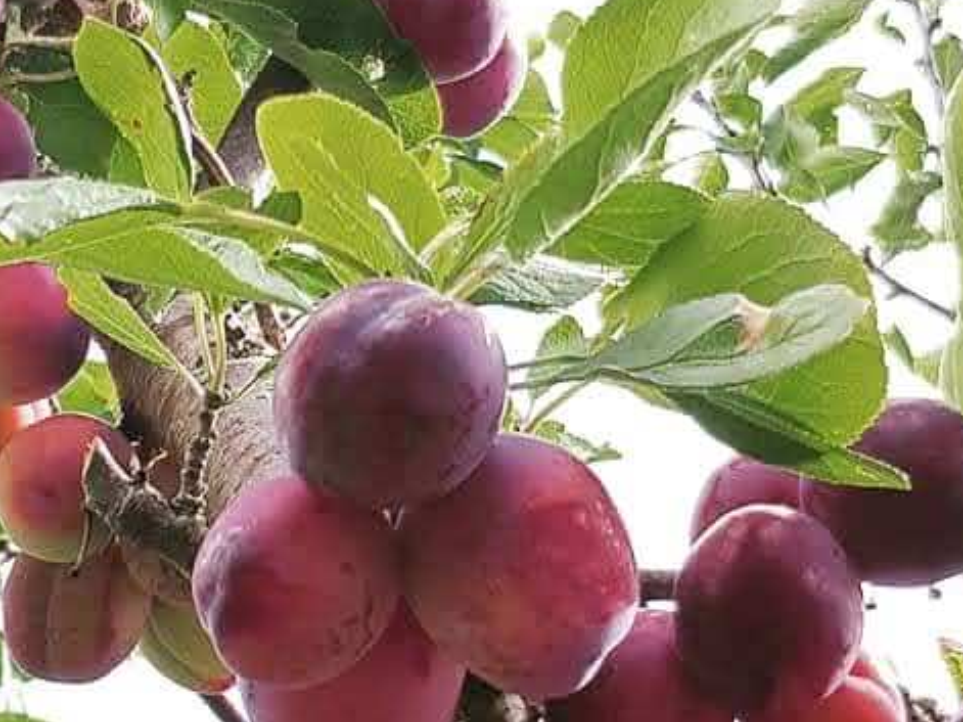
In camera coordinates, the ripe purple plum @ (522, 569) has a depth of 42 centimeters.
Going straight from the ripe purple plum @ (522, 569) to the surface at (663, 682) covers 6 centimeters.
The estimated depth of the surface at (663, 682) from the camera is 46 centimeters.
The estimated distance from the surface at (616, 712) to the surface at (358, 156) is 10 centimeters.
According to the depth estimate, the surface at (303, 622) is 42 centimeters from the camera.
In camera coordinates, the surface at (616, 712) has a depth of 46 centimeters.
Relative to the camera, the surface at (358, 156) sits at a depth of 48 centimeters.
